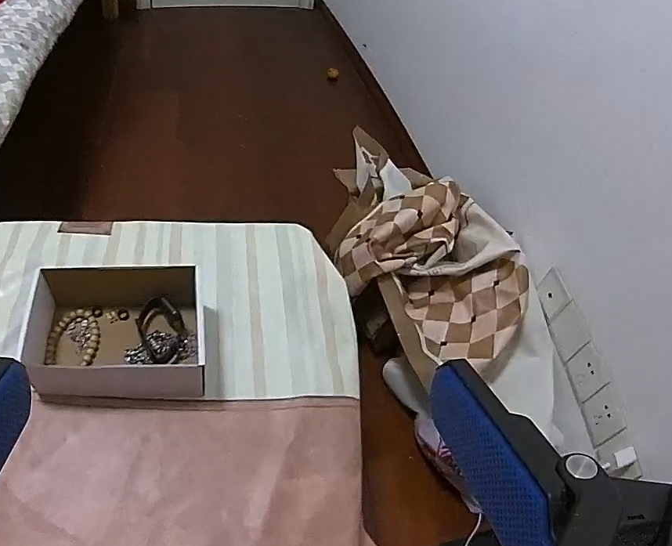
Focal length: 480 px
[request] Does the point at column 89, row 426 appear deeper in the image than the point at column 388, row 205? (Y/N)
[reply] N.
[request] camera to the point at column 265, row 23 distance pls
[reply] 2.08 metres.
[request] For my depth test, please say which of the point at column 413, row 77 and the point at column 504, row 479 is the farther object.
[reply] The point at column 413, row 77.
[request] For this image, determine the depth of the point at column 280, row 464.
[reply] 0.44 metres.
[request] Where along the depth axis is the point at column 324, row 13, counting from the camera?
[reply] 2.20 metres.
[request] how far is the point at column 265, row 23 from the point at column 280, row 464 in real life
[reply] 2.16 metres.
[request] What is the Euclidean distance between the point at column 504, row 479 and the point at column 388, row 205?
[reply] 0.91 metres.
